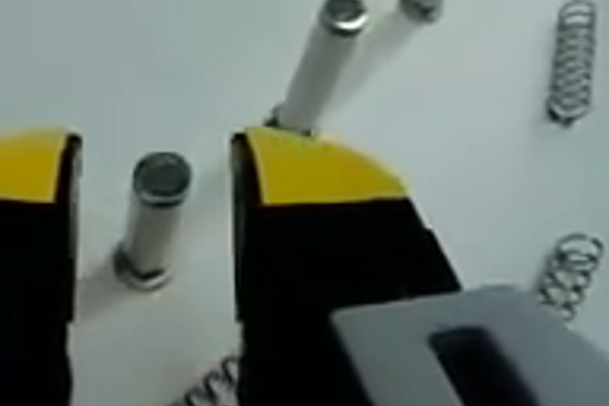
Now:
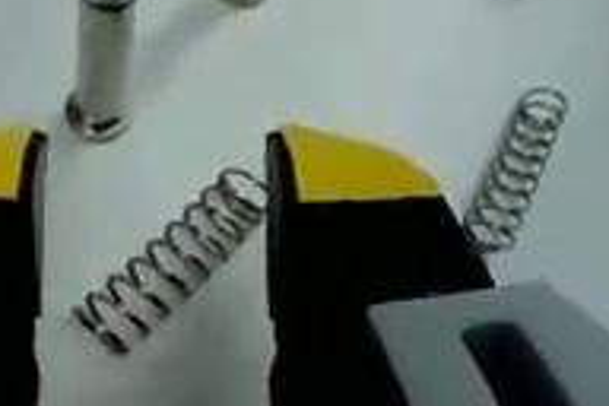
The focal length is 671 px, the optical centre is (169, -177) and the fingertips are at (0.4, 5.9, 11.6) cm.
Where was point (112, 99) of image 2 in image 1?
[158, 253]
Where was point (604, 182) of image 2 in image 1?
out of view
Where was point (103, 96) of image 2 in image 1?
[149, 250]
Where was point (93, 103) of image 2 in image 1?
[140, 254]
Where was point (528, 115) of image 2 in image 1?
[564, 262]
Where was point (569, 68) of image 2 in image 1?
out of view
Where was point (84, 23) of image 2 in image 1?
[135, 211]
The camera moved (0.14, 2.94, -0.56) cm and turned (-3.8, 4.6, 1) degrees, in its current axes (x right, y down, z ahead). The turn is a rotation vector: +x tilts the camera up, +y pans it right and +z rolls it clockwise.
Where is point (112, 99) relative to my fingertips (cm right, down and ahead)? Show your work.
Same point in image 1: (158, 253)
Lens distortion: too large to triangulate
Depth ≈ 14.6 cm
Right of the camera ≈ -1.3 cm
Down from the camera ≈ 6.4 cm
Offset = (right, down, depth) - fingertips = (-1.3, 6.4, 14.6) - (0.4, 5.9, 11.6) = (-1.7, 0.5, 3.0) cm
Is that point where the fingertips would close? no
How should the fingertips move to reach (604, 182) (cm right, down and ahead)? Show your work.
Same point in image 1: out of view, so can't triangulate
Depth ≈ 14.6 cm
Right of the camera ≈ 12.8 cm
Down from the camera ≈ 10.6 cm
Offset = (right, down, depth) - fingertips = (12.8, 10.6, 14.6) - (0.4, 5.9, 11.6) = (12.4, 4.7, 3.0) cm
Is that point where the fingertips would close? no
